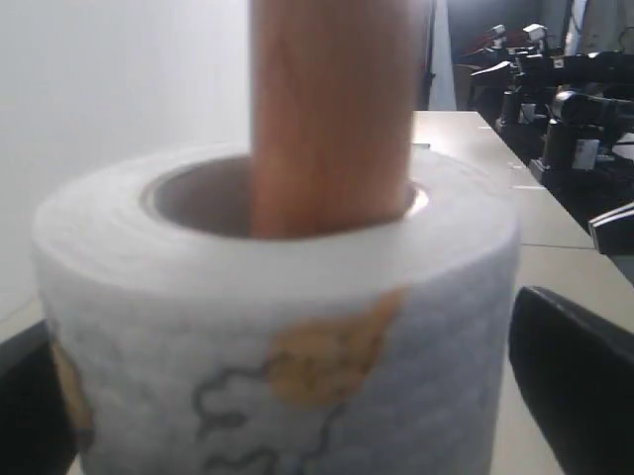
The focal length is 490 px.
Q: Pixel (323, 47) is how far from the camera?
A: The camera is separated from pixel (323, 47) by 60 mm.
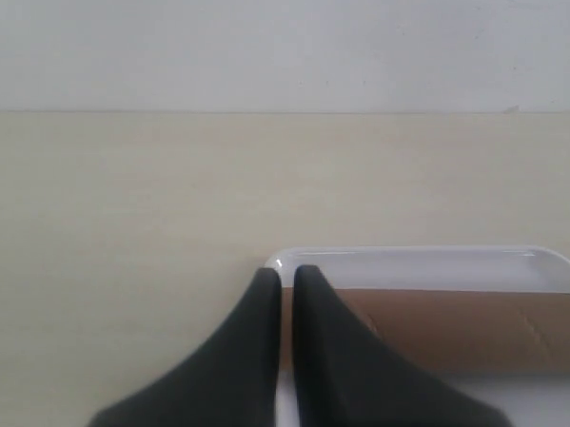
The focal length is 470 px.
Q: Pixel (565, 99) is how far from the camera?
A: The camera is separated from pixel (565, 99) by 666 mm.
